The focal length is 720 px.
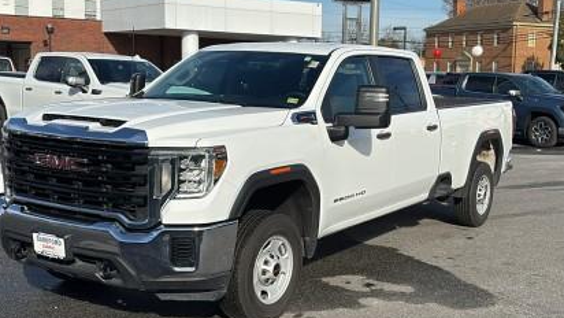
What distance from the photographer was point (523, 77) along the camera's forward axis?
18.5 m

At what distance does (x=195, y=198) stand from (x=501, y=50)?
6748 centimetres

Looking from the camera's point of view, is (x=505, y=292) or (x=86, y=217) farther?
(x=505, y=292)

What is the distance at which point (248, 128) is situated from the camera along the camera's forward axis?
466 cm

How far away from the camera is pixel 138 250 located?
4218 millimetres

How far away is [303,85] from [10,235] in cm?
232

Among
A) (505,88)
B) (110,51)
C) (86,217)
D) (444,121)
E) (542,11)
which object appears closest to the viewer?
(86,217)

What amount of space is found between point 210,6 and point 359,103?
35989 mm

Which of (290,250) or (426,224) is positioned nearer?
(290,250)

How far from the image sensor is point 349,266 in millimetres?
6428

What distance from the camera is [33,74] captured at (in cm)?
1443

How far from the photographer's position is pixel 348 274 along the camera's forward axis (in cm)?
616

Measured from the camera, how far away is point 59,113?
4754 mm

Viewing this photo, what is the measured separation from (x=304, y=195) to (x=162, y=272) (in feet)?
4.33

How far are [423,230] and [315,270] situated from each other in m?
2.09

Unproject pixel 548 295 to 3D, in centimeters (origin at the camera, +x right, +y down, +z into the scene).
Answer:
(214, 109, 564)

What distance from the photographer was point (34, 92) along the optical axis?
14.2 meters

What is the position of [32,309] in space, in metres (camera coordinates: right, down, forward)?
(-1.78, 1.07, 5.24)

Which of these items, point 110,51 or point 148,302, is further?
point 110,51

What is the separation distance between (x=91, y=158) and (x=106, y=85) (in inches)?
349

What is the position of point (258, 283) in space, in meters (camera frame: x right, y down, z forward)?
(-0.16, 0.84, 4.85)

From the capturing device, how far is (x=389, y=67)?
6525 mm

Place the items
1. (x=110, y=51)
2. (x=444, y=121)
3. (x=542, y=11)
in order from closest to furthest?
1. (x=444, y=121)
2. (x=110, y=51)
3. (x=542, y=11)
